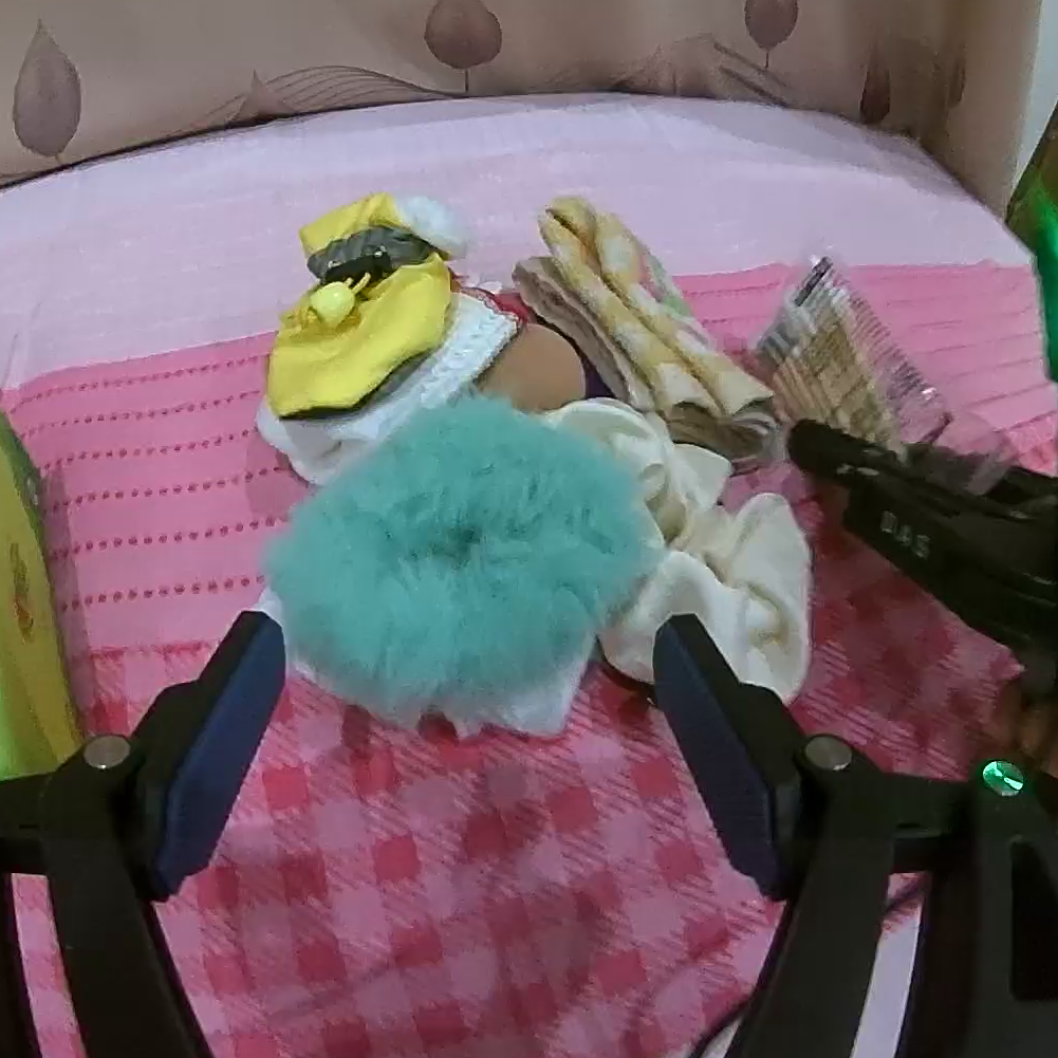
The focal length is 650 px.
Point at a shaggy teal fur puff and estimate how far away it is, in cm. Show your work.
Location: (463, 565)
Endpoints: (316, 677), (608, 456)
Size in the image = sqrt((608 - 316)^2 + (677 - 456)^2) = 366 px
Real size: about 8.3 cm
Depth = focal length * real size / size in the image = 650 * 8.3 / 366 = 14.7 cm
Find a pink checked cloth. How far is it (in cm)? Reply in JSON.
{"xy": [415, 909], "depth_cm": 13.9}
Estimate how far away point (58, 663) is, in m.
0.160
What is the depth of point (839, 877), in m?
0.049
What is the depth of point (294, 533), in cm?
14.7
